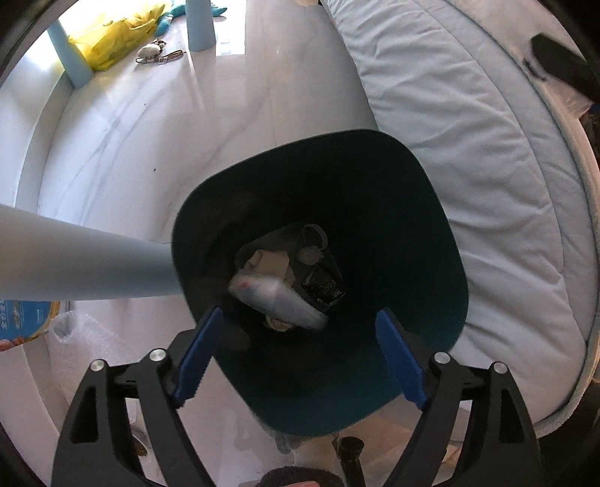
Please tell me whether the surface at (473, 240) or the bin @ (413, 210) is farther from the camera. bin @ (413, 210)
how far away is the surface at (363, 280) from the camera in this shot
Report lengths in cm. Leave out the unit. 38.3
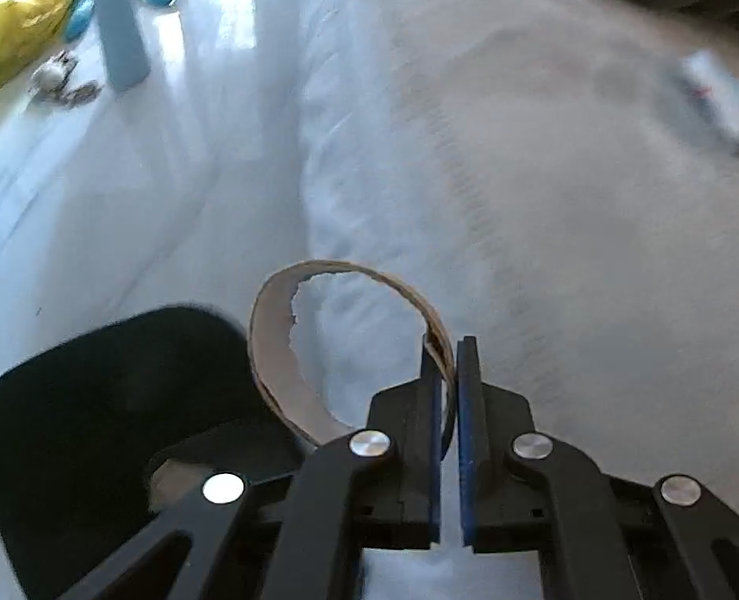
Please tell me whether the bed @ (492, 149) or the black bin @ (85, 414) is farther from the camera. black bin
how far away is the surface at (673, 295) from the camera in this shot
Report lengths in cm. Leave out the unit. 13.1
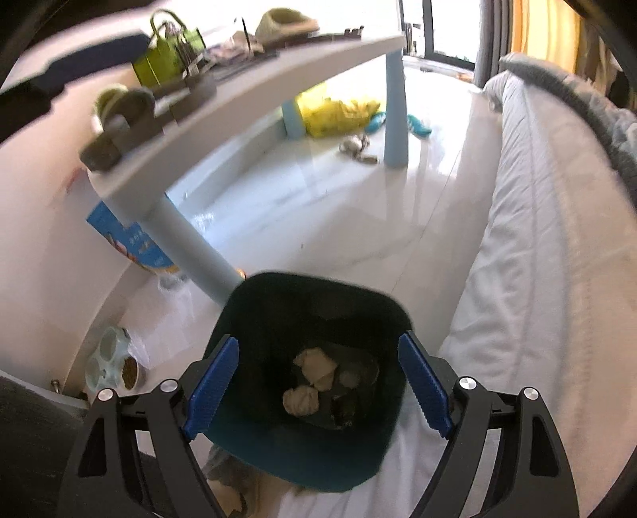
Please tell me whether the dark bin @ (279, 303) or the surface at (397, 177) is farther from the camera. surface at (397, 177)
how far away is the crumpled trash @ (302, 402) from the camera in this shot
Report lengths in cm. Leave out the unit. 43.2
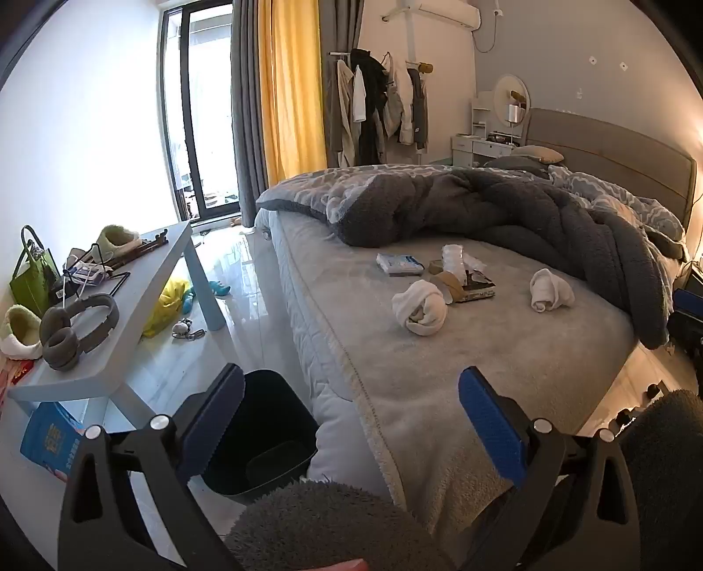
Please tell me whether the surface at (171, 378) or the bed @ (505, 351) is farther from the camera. surface at (171, 378)
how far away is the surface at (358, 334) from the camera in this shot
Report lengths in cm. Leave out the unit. 34.0
